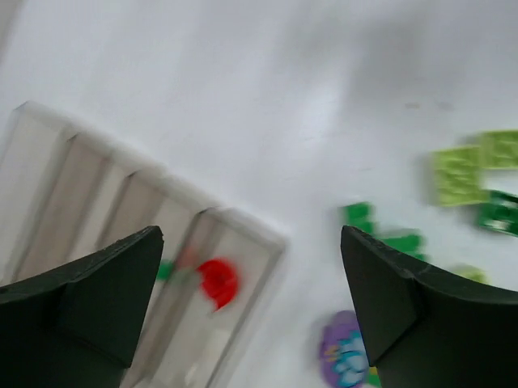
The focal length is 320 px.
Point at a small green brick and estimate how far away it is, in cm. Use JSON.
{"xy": [457, 166], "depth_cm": 25.7}
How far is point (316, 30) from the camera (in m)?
0.305
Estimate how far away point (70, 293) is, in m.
0.081
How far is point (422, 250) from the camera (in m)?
0.283
